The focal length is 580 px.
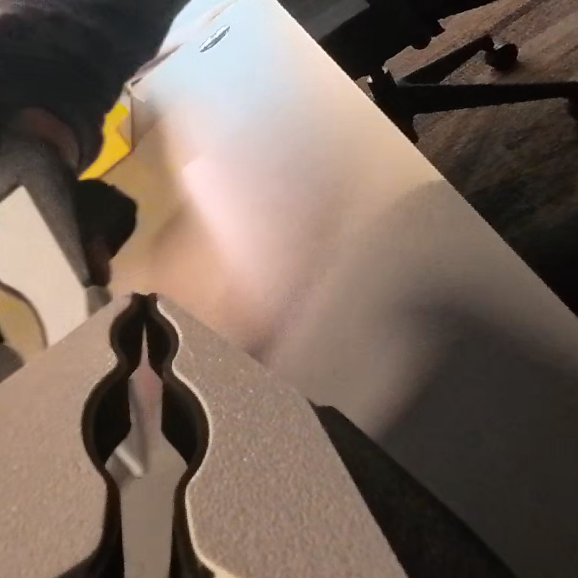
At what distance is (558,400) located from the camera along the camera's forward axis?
160mm

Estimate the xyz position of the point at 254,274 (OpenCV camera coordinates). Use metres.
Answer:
(-0.019, -0.005, 0.272)

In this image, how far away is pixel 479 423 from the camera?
6.49 inches

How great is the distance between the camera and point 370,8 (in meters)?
1.119

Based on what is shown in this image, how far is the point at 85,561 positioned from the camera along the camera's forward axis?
0.063 meters

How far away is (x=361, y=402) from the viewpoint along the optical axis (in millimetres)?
188

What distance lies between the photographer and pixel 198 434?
94 millimetres

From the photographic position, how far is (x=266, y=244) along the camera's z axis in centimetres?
28.4

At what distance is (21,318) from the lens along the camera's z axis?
1.268 ft

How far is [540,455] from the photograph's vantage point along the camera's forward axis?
152 mm

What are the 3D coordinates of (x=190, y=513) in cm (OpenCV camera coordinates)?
(-1.3, 3.0, 7.3)
